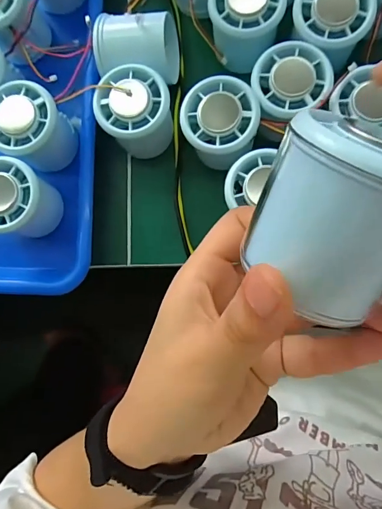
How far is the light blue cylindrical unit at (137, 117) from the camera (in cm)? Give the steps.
Edges: (136, 64), (136, 158)
Real size: about 7.7 cm
Size in the image = 158 - 64 = 94 px
Focal length: about 370 px
Depth = focal length * real size / size in the image = 370 * 7.7 / 94 = 30.3 cm
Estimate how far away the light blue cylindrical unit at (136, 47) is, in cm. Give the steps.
Edges: (92, 47), (179, 48)
Real size: about 7.0 cm
Size in the image = sqrt((179 - 92)^2 + (48 - 47)^2) = 87 px
Depth = focal length * real size / size in the image = 370 * 7.0 / 87 = 29.8 cm
